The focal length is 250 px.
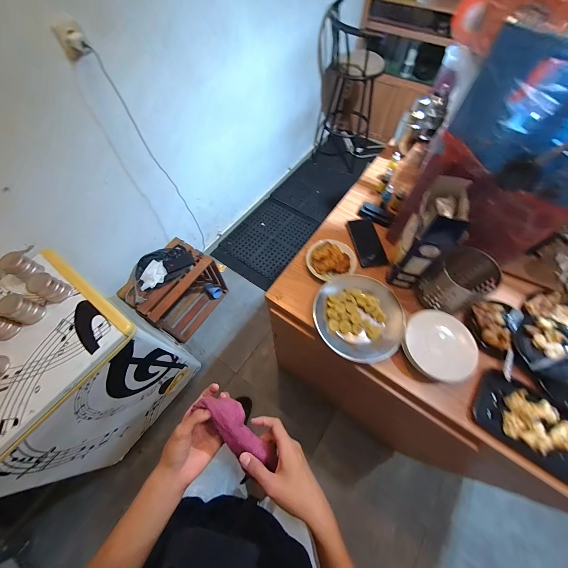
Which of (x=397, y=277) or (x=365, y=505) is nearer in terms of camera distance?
(x=397, y=277)

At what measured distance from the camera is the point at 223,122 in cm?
150.5

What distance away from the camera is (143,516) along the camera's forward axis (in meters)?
0.340

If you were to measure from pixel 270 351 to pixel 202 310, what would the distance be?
57.9cm

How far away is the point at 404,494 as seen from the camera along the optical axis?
1.247 metres

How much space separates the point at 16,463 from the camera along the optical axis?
0.732 m

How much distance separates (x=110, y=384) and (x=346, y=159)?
2.664 m

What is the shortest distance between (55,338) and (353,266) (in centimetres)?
94.4

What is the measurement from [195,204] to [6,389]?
1.231m

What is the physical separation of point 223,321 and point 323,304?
1203 millimetres

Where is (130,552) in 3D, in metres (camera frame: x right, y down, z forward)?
(-0.202, 0.353, 0.323)

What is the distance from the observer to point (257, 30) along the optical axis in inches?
51.72

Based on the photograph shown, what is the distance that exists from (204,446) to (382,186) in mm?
843

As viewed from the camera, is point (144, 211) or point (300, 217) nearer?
point (144, 211)

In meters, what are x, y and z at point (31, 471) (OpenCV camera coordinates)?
(-0.832, 0.618, 0.809)

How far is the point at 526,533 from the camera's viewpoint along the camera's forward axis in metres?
1.169

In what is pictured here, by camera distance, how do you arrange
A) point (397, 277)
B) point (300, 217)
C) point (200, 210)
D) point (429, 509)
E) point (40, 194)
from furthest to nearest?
1. point (300, 217)
2. point (200, 210)
3. point (429, 509)
4. point (40, 194)
5. point (397, 277)

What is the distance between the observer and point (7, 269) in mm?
819

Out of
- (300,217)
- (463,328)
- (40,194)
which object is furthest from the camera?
(300,217)

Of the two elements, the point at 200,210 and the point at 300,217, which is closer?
the point at 200,210

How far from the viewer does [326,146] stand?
8.471 ft

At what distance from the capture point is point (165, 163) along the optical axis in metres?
1.273

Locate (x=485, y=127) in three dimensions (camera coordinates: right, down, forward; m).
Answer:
(0.341, -0.264, 0.415)
